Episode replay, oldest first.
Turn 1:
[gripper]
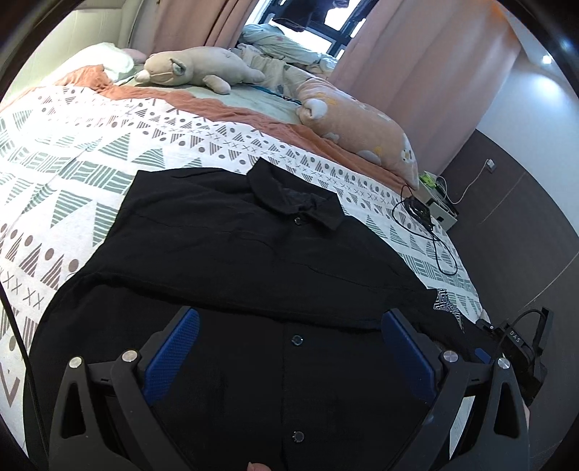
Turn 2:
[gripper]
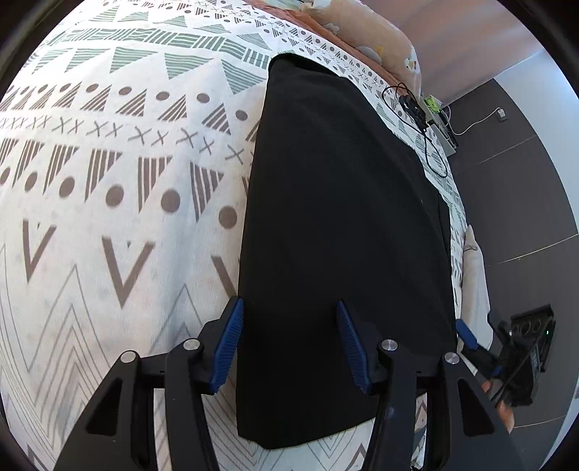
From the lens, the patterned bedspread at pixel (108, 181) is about 11.1 cm away.
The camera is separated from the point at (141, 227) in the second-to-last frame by 20.7 cm.
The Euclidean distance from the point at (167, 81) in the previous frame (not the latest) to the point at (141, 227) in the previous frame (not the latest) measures 76.3 cm.
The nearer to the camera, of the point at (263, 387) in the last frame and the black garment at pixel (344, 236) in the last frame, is the point at (263, 387) in the last frame.
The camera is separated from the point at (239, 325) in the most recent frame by 10.6 cm.
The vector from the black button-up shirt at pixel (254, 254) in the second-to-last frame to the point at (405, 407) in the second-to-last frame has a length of 26.9 cm.
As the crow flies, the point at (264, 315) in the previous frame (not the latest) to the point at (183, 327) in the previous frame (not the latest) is 13.6 cm.
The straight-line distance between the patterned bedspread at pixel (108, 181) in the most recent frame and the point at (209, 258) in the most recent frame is 9.3 cm.
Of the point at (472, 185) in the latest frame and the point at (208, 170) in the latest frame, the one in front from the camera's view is the point at (208, 170) in the latest frame.
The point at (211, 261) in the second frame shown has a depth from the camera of 13.9 cm.
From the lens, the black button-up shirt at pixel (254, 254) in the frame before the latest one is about 25.0 cm away.
